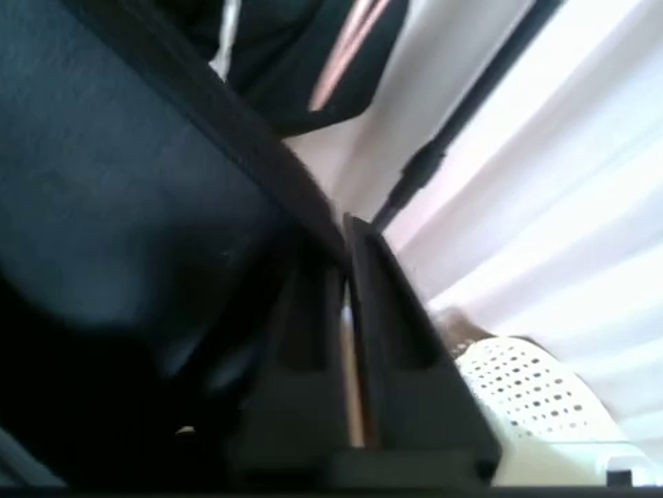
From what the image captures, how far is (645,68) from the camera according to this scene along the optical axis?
0.564 m

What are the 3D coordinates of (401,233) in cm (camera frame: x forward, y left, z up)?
(100.7, -15.5, 3.5)

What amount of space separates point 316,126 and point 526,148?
0.332 metres

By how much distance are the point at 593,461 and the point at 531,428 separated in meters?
0.183

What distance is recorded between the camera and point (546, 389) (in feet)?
3.781

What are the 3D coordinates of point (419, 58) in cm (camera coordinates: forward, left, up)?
(68.1, -13.1, 28.4)

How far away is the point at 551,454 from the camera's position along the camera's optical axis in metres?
1.134

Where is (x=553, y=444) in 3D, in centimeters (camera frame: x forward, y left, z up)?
(114.8, -55.3, -48.8)

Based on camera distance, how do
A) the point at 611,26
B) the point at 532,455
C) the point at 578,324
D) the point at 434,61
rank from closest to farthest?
the point at 611,26
the point at 434,61
the point at 578,324
the point at 532,455

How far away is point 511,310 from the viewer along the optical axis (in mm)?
990

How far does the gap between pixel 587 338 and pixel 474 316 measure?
0.757 feet

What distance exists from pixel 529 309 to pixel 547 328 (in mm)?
98

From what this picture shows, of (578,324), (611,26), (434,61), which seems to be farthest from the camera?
(578,324)

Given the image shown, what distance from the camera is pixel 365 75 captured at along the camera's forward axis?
62.6 cm

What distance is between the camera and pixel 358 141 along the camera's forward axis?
2.803 feet

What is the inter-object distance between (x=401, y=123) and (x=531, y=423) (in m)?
0.905

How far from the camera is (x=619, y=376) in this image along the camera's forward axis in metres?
1.020

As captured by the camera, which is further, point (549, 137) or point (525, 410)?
point (525, 410)

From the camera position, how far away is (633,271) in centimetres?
77.5

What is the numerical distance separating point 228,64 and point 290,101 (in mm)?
113

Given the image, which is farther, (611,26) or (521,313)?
(521,313)

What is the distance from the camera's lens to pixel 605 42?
588 millimetres

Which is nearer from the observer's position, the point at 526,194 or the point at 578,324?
the point at 526,194
